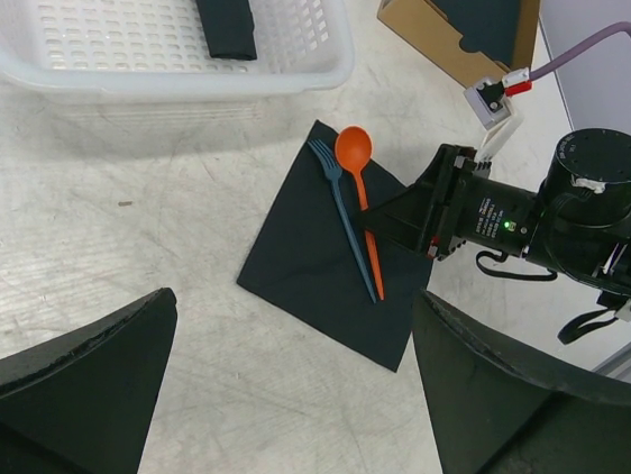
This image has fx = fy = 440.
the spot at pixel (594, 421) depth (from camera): 2 inches
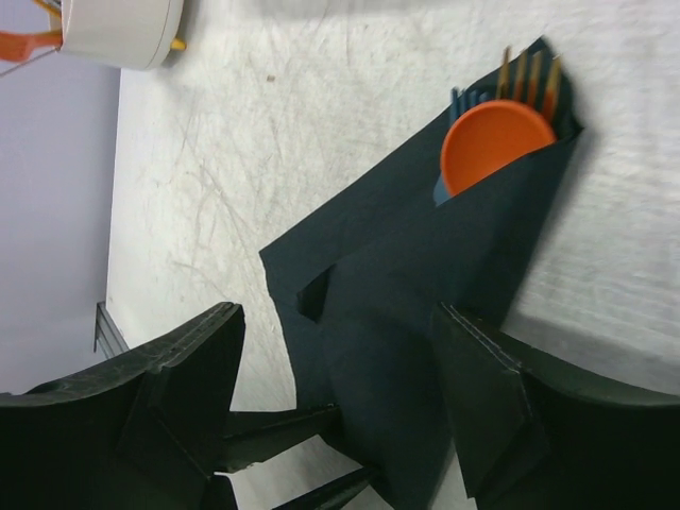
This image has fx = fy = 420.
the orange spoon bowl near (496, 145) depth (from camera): 6 inches
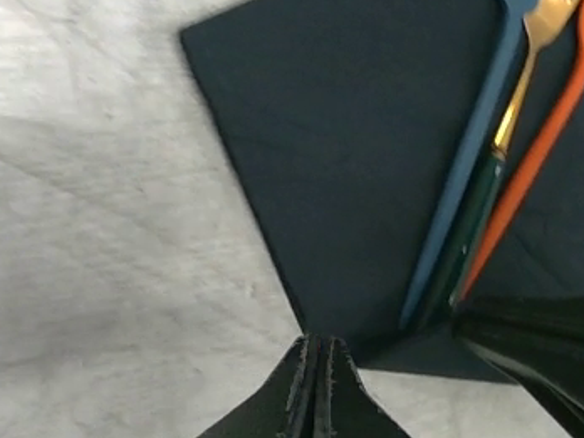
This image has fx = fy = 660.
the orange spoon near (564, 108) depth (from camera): 11 inches
